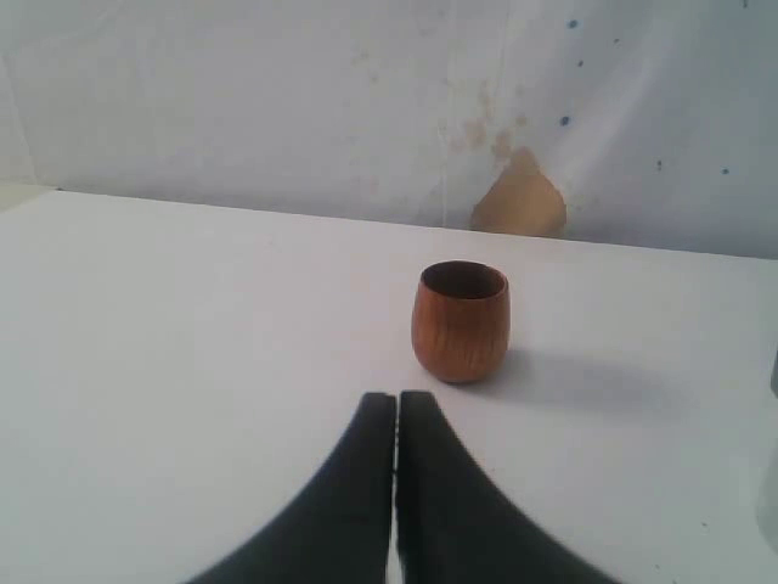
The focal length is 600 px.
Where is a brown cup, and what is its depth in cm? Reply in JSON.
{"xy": [460, 327], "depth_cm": 42.5}
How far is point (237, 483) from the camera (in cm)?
36.5
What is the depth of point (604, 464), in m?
0.392
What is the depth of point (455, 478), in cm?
8.3
